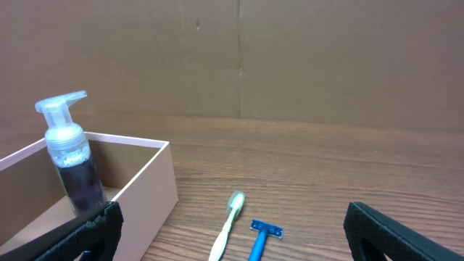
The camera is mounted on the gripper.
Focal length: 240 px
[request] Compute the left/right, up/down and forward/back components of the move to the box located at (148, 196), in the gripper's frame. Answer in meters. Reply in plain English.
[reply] Move the gripper 0.097 m left, 0.116 m down and 0.147 m forward.
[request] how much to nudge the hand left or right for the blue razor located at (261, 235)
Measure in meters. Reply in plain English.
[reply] Roughly 0.037 m right.
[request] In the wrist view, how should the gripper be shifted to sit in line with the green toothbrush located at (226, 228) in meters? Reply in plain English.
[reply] That's 0.005 m left and 0.164 m down.
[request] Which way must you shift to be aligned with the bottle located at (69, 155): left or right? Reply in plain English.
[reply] Left.
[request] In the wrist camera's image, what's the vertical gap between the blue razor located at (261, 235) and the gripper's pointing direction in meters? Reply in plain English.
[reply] Target offset 0.162 m down.
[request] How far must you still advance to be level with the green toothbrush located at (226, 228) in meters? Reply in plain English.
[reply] About 0.145 m, forward only.
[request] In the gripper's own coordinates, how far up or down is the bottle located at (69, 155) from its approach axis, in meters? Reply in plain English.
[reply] Go 0.081 m down.
